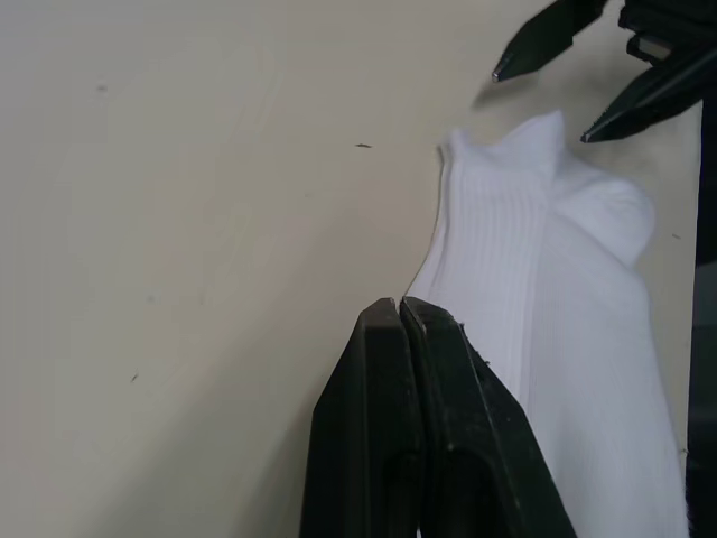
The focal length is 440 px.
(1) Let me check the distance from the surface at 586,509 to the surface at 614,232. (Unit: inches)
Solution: Measured point to point, the surface at 586,509 and the surface at 614,232 are 5.1in apart.
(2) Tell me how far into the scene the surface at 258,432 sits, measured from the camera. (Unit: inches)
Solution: The surface at 258,432 appears at a camera distance of 5.1in.
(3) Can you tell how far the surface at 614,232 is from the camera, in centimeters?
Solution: The distance from the camera to the surface at 614,232 is 20.6cm.
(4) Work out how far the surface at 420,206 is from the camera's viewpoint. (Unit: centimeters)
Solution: Measured from the camera, the surface at 420,206 is 19.9cm away.
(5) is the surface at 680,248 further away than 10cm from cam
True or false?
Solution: True
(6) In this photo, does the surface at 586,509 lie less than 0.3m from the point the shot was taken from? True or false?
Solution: True
